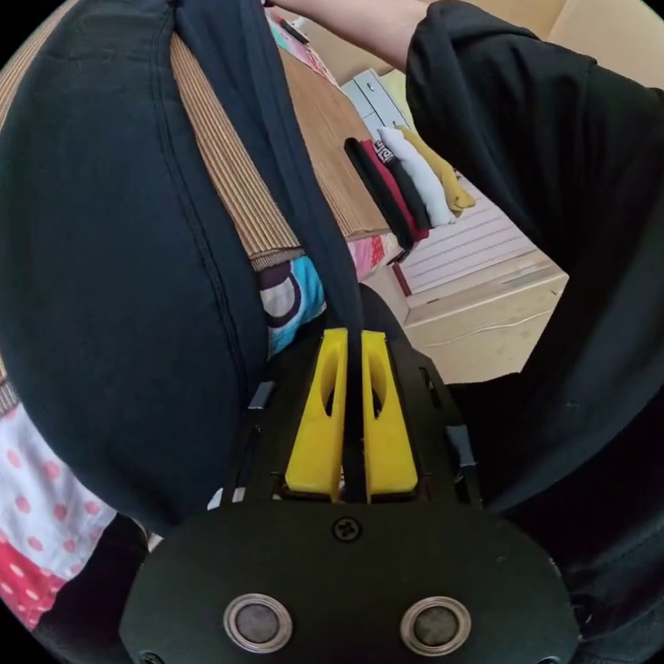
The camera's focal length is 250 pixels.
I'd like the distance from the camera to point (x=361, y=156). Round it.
70 centimetres
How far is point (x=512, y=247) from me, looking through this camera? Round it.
212 centimetres
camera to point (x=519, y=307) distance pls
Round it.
138 centimetres
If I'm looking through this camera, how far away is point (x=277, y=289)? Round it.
24 centimetres
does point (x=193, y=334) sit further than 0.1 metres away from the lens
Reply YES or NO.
YES
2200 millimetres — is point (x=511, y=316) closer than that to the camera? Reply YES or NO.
YES
